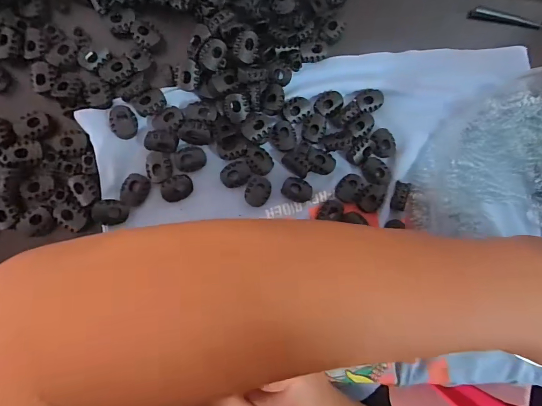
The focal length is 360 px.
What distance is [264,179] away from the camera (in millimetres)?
257

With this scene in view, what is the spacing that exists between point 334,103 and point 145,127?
138 mm

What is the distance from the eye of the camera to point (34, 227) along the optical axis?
24.5 centimetres

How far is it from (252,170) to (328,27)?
125 mm

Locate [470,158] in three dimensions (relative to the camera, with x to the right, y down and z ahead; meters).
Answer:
(0.151, -0.034, 0.257)

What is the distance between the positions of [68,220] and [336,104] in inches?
7.97

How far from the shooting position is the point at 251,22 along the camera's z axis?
9.87 inches

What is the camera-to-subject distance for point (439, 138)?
265mm

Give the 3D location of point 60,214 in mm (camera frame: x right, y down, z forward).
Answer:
(-139, 7, 247)

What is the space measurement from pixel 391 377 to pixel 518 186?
6.82 inches

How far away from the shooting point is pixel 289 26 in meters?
0.257

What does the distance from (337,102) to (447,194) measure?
0.107 m

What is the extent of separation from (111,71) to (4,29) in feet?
0.241

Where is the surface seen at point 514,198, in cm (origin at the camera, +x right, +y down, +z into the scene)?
(18.8, -0.4, 26.1)

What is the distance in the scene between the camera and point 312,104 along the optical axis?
0.859 ft

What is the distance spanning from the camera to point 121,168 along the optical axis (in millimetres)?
254

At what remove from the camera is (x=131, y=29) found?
25.6 cm

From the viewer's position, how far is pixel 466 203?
257mm
